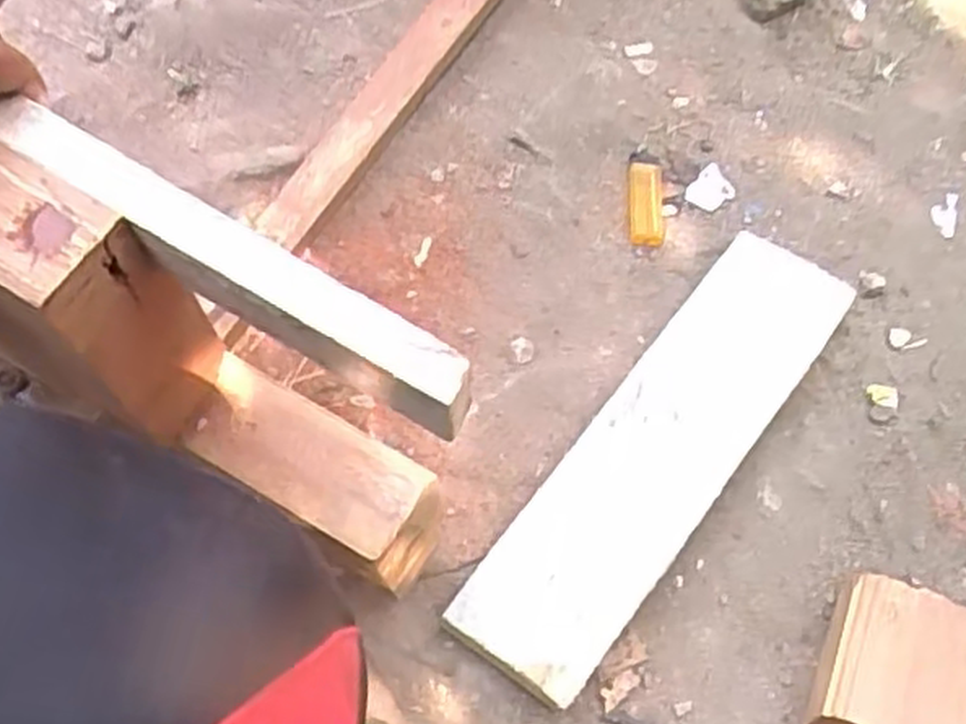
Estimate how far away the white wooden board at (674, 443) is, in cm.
62.0
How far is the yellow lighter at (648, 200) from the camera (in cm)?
69.4
